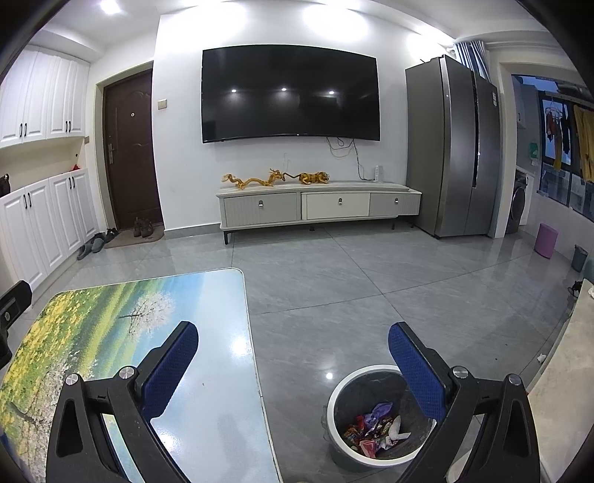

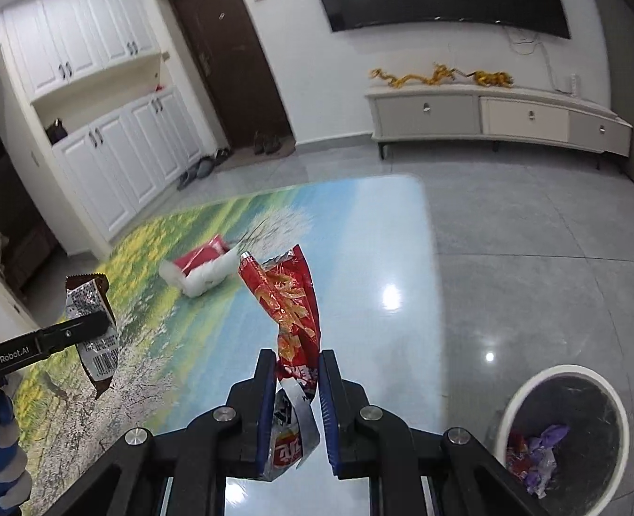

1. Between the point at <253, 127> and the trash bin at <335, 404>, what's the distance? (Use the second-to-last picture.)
1.85 meters
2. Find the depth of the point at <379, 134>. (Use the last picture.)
1.52 meters
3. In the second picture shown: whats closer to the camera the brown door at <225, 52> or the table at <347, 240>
the table
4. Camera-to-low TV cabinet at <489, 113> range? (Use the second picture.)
1.24 meters
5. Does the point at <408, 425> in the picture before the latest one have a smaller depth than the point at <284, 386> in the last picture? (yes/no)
no
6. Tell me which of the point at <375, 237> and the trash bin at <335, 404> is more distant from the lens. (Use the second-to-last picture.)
the point at <375, 237>
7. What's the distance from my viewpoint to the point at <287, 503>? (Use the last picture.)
0.12 meters
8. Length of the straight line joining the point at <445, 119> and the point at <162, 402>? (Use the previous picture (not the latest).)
2.21 meters
